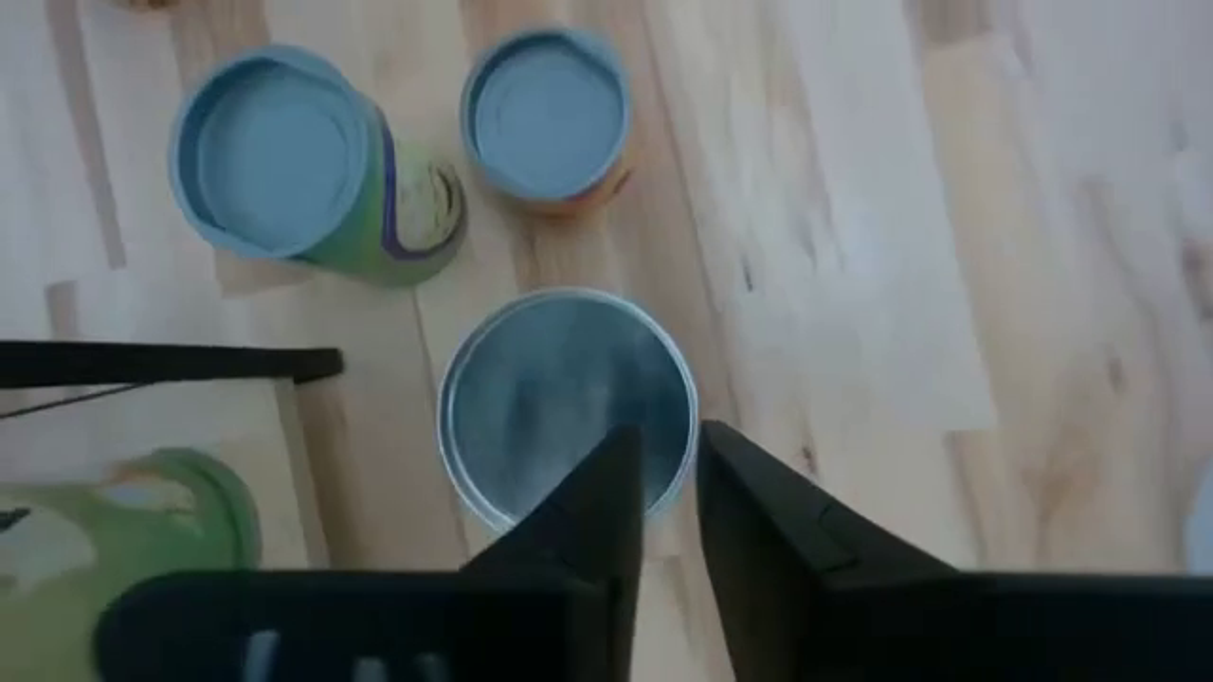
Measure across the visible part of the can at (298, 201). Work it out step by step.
Actual span: about 5.9 cm
Opposite edges: (252, 256), (378, 109)
Span in pixels = sqrt((378 - 252)^2 + (256 - 109)^2) = 194 px
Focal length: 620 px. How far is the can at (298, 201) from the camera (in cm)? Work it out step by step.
Distance = focal length * actual span / span in pixels = 620 * 5.9 / 194 = 18.9 cm
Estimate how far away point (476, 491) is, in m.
0.16
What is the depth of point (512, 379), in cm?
15.9
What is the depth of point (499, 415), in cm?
15.9
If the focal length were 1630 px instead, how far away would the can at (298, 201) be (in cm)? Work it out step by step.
Distance = focal length * actual span / span in pixels = 1630 * 5.9 / 194 = 49.6 cm
